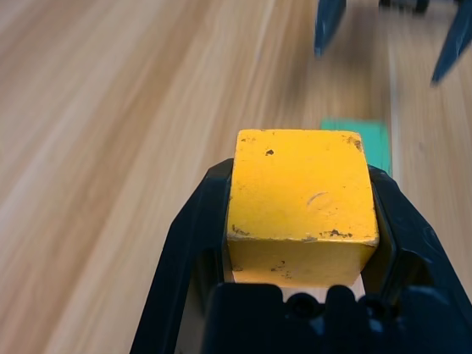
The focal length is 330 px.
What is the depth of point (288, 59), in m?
0.36
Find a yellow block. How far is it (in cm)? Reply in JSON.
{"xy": [301, 198], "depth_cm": 9.4}
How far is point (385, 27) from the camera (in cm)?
38.8
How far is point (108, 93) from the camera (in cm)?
34.2
